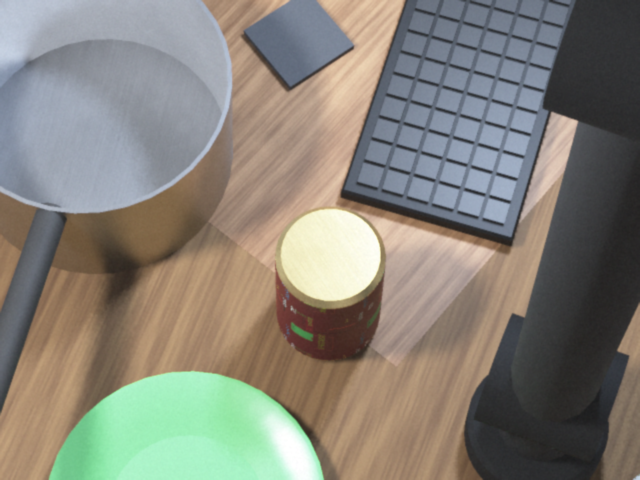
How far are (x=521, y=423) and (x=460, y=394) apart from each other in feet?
0.447

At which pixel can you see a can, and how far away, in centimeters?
(329, 282), 130.4 centimeters

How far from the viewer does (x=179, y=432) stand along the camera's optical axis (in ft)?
4.500

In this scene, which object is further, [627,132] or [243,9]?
[243,9]

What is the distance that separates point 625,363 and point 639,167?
0.473m

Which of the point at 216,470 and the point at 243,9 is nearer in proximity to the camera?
the point at 216,470

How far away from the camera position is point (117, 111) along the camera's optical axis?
1470 mm

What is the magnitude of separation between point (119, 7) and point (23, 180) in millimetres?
145

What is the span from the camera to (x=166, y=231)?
1388 millimetres

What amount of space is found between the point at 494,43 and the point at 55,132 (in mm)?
335

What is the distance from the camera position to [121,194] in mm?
1443

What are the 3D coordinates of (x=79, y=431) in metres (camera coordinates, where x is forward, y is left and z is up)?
(1.355, 0.165, -0.132)

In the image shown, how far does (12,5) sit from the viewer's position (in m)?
1.411

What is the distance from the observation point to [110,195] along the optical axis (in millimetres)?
1443

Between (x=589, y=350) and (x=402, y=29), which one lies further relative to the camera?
(x=402, y=29)

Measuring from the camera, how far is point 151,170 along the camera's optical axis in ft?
4.761

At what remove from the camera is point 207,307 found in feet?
4.638

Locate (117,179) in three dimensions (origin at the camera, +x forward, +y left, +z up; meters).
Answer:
(1.448, 0.149, 0.044)
